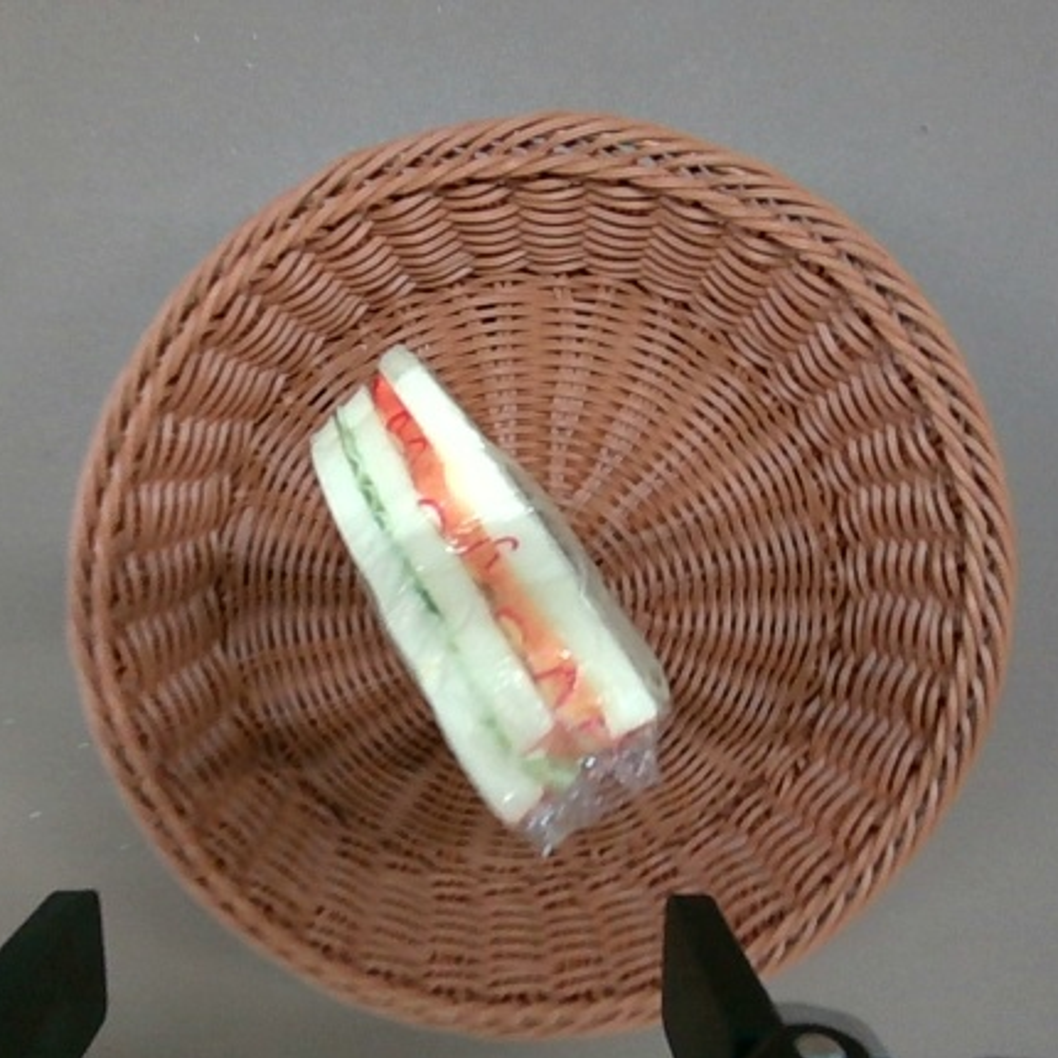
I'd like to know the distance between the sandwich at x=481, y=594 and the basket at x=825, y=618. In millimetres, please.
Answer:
157 mm
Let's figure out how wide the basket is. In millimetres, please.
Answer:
287 mm
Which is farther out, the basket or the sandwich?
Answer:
the basket
